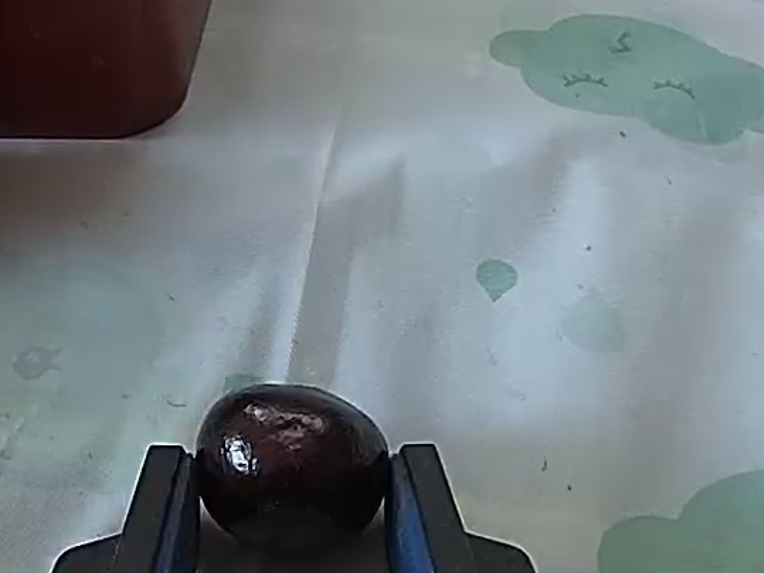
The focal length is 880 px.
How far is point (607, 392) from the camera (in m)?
0.140
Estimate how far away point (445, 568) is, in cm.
9.0
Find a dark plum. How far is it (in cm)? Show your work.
Pixel: (289, 468)
Edge pixels: (194, 469), (389, 469)
Size in the image = 389 - 194 = 195 px
Real size ≈ 2.6 cm
Depth = focal length * real size / size in the image = 880 * 2.6 / 195 = 11.7 cm
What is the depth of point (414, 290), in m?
0.155
